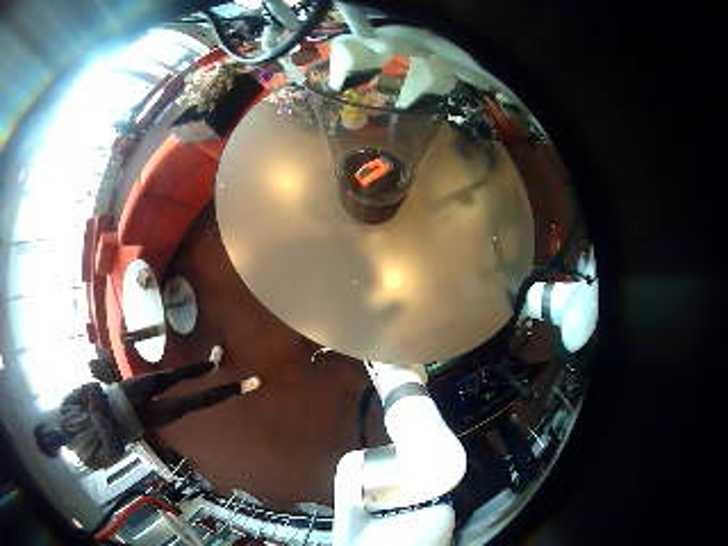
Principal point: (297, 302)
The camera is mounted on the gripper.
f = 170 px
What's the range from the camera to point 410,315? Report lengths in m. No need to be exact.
0.29 m
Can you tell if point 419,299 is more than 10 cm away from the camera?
Yes
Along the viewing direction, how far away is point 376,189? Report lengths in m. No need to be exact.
0.17 m
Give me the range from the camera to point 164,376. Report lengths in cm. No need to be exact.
98 cm
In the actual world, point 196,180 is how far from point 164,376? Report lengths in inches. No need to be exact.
57 in
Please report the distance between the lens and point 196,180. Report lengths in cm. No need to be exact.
97 cm
